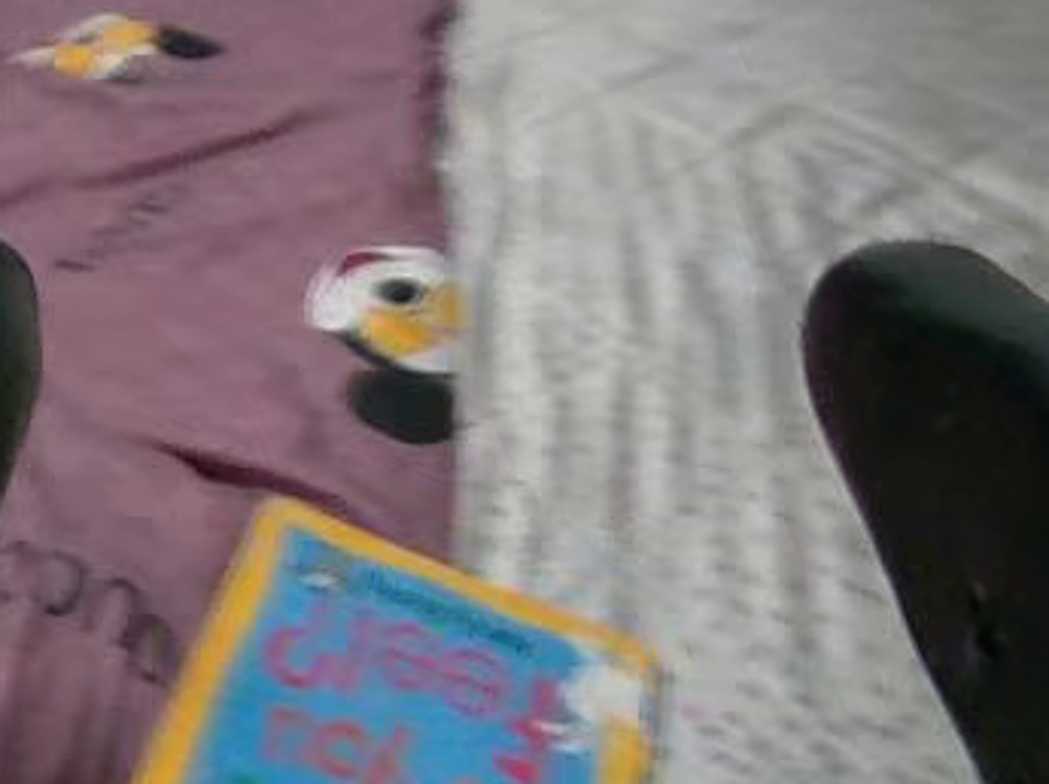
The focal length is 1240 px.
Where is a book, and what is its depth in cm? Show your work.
Location: (396, 770)
Opposite edges: (162, 727), (649, 727)
Apparent size = 649 − 162 = 487 px
Actual size ≈ 17.5 cm
Distance from the camera = focal length × actual size / apparent size = 1240 × 17.5 / 487 = 44.6 cm
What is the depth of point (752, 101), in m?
0.812
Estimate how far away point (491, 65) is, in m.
0.852
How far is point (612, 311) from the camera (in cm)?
64.0
